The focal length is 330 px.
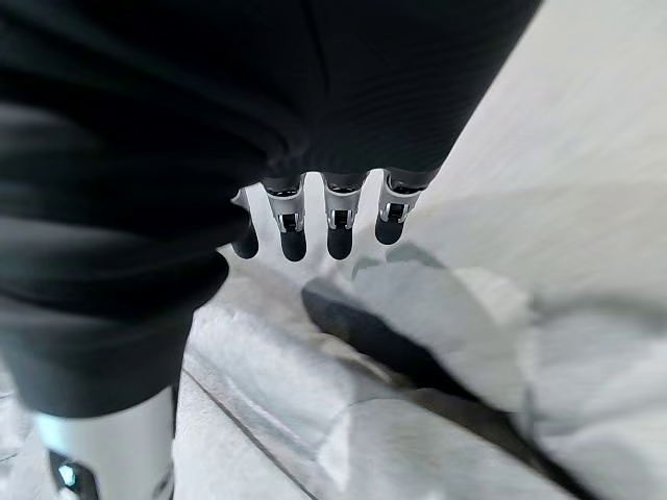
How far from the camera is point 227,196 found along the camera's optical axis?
0.206 ft

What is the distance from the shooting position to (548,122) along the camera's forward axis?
0.491 feet

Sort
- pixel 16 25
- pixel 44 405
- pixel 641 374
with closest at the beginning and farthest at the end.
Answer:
pixel 16 25 < pixel 44 405 < pixel 641 374

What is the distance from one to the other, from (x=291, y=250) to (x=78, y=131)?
14.3 cm

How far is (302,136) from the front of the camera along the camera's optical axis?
0.070 meters

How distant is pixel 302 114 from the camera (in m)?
0.063

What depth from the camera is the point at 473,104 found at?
7.1 centimetres

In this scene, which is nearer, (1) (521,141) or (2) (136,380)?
(2) (136,380)

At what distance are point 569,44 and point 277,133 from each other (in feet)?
0.542

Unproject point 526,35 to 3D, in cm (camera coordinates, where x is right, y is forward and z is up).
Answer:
(9.8, 15.5, 10.9)

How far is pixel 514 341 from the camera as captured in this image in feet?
0.533

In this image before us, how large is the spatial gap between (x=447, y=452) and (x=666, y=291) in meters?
0.117

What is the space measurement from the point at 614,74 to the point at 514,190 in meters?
0.062

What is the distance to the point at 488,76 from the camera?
2.42 inches

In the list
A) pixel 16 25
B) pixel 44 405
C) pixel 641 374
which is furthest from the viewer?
pixel 641 374

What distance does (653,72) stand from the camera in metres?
0.133

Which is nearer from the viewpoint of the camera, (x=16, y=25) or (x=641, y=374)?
(x=16, y=25)

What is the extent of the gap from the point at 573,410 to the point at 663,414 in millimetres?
31

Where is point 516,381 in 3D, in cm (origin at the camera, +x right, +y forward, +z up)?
(10.2, 17.0, -5.9)

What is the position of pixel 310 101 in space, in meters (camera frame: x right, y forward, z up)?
(-0.001, 0.060, 0.030)

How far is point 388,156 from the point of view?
0.086m

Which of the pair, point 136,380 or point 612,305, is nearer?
point 136,380
